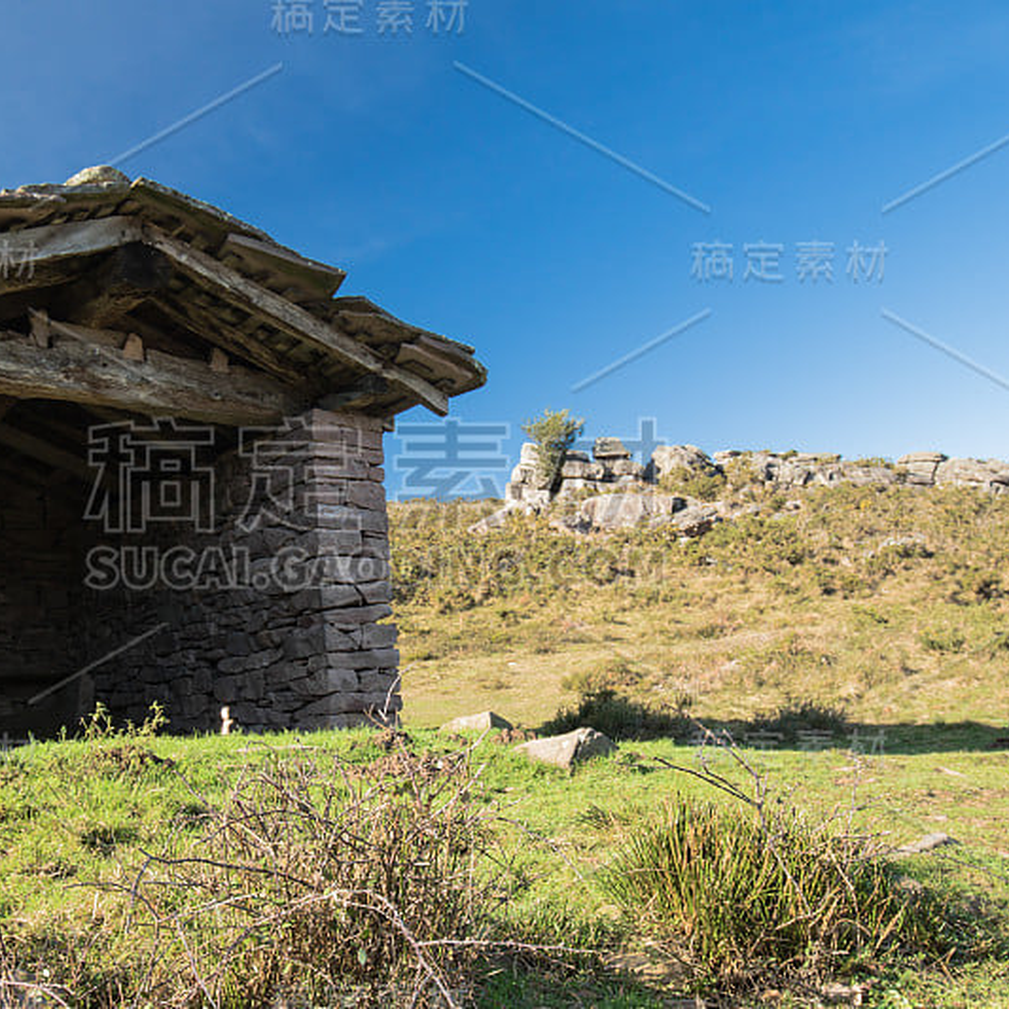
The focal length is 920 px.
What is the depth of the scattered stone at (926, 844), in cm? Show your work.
Endpoints: (898, 853), (951, 836)
Actual size ≈ 25.0 cm
Apparent size = √((951 − 898)² + (853 − 836)²) = 56 px
Distance = focal length × actual size ÷ apparent size = 920 × 25.0 ÷ 56 = 410.7 cm
